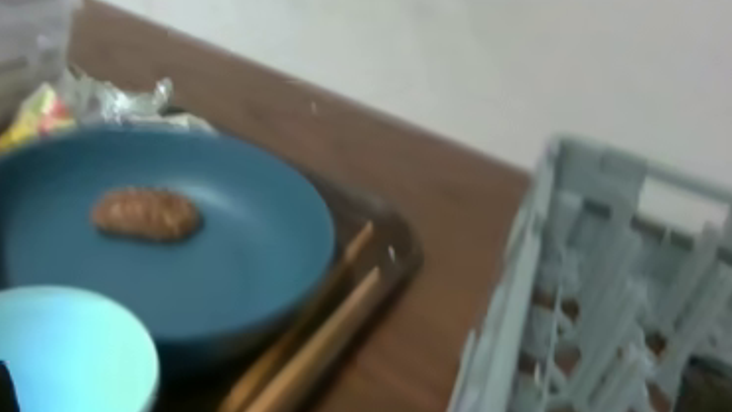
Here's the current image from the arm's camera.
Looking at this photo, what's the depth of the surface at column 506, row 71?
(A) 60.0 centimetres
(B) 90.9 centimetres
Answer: (A)
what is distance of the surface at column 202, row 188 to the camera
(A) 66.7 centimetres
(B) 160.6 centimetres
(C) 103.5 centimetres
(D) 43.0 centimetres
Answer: (D)
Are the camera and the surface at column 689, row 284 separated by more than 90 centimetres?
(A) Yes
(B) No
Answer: (B)
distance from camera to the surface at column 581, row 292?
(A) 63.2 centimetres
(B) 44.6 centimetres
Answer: (B)
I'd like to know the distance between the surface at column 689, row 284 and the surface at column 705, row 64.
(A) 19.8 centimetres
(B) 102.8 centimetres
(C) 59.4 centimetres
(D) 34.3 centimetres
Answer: (A)
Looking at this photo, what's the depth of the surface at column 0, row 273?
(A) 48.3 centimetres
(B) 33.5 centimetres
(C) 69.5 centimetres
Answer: (B)
